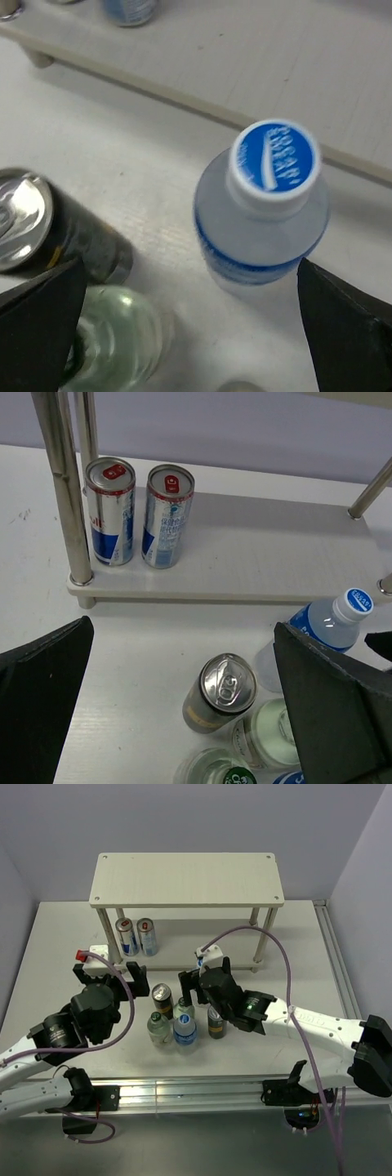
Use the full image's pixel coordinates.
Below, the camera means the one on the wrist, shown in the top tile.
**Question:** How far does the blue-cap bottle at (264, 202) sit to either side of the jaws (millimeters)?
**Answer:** 25 mm to the right

